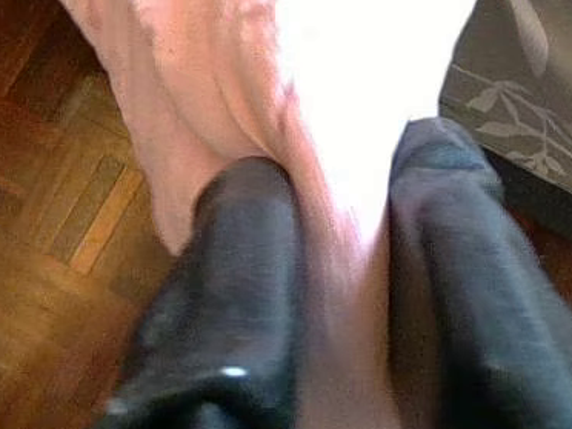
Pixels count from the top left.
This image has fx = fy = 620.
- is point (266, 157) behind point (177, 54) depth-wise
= no
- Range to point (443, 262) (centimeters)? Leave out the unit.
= 6.3
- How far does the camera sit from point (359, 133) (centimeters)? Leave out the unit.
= 7.5
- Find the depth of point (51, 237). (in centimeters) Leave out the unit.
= 69.1
